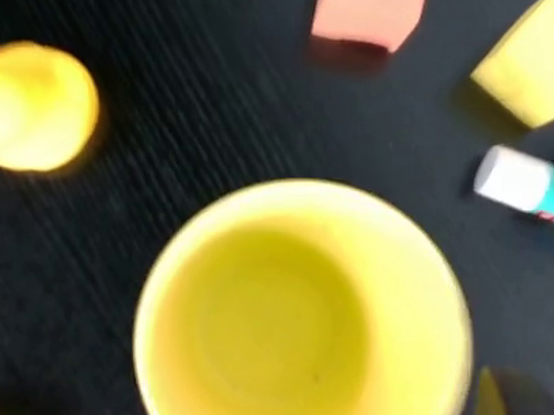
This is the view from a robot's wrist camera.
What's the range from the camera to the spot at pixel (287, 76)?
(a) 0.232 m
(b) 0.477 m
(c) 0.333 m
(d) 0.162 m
(c) 0.333 m
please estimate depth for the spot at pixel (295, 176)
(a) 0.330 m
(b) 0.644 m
(a) 0.330 m
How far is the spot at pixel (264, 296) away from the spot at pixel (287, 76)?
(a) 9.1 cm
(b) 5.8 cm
(a) 9.1 cm
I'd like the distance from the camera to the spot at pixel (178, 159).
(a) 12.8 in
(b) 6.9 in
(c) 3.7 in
(a) 12.8 in
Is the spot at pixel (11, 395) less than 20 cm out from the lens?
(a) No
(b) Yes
(a) No
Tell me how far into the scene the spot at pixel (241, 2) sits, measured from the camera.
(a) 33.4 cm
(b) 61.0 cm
(a) 33.4 cm
